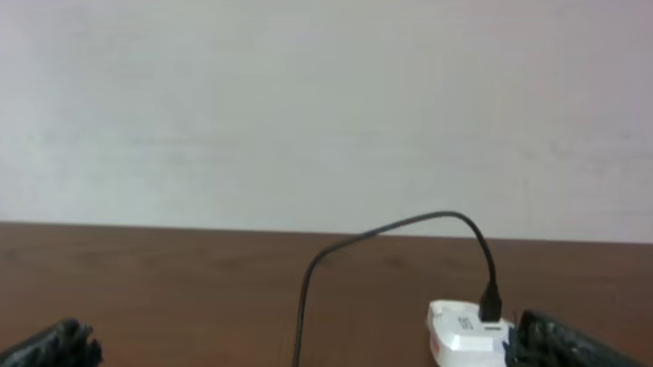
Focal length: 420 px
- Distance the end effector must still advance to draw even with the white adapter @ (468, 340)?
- 18.9 centimeters
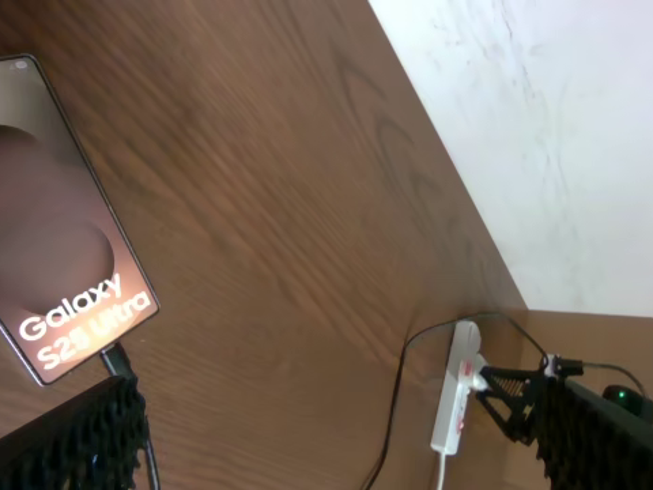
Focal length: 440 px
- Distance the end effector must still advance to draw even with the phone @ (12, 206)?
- 13.8 centimeters
